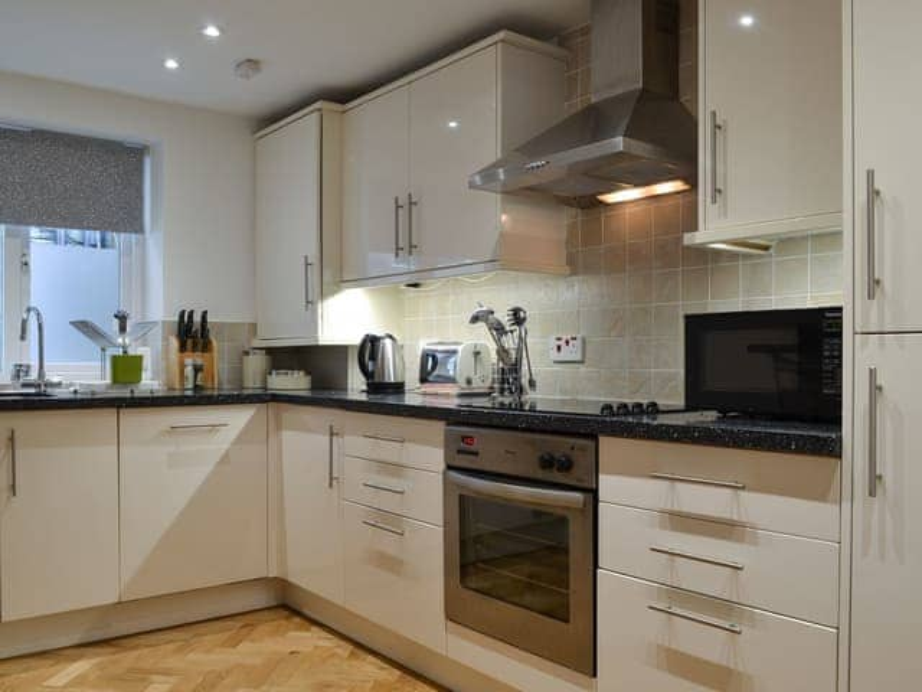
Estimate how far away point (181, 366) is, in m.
3.79
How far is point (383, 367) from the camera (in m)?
3.44
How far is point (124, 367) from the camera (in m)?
3.66
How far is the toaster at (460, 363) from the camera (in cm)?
326.2
